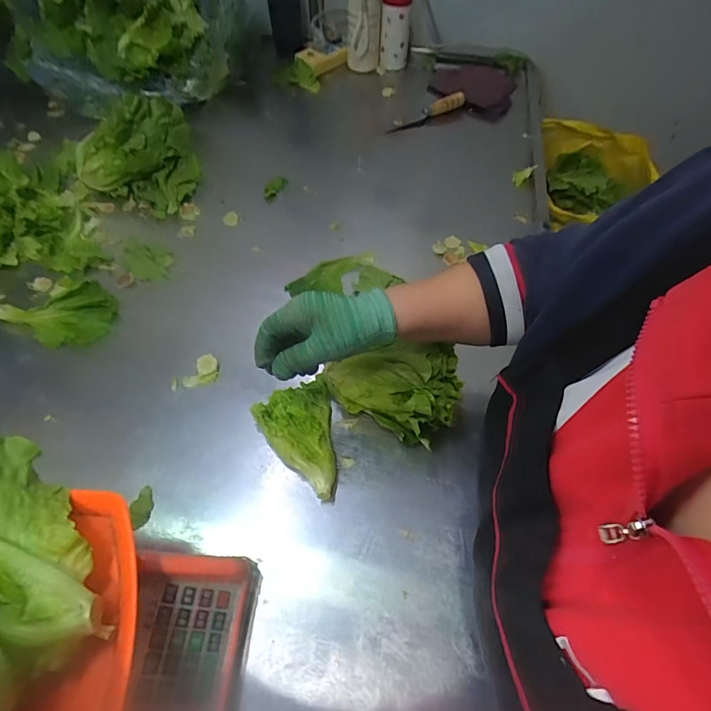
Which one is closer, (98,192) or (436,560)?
(436,560)

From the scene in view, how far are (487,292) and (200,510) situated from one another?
37.9 cm

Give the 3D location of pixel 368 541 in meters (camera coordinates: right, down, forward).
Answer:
(0.014, 0.196, 0.453)

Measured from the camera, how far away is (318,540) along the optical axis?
0.46m

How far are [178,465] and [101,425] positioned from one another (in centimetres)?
11.1

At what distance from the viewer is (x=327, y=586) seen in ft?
1.41

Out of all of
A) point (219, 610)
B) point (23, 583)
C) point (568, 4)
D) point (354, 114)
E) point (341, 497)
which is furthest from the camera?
point (354, 114)

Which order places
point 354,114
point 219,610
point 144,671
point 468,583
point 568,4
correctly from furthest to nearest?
point 354,114 > point 568,4 > point 468,583 > point 219,610 > point 144,671

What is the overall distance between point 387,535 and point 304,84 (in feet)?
3.08

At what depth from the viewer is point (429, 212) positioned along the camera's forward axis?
1.38m

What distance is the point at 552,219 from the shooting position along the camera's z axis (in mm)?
853

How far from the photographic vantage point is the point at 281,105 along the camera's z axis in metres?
1.01

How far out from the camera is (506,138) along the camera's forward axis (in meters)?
1.05

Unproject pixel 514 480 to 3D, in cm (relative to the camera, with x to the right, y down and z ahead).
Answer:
(11.0, 8.6, 29.6)

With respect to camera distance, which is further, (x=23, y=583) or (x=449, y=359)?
(x=449, y=359)

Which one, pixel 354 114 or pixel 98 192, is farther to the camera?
pixel 354 114

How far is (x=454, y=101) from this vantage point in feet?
2.98

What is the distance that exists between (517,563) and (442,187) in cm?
116.4

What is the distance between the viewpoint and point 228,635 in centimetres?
37.9

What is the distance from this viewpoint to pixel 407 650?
0.40 m

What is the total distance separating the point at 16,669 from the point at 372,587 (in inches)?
11.11

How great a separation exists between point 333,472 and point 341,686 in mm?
191

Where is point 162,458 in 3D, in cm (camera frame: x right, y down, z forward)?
(-22.2, 11.8, 49.5)
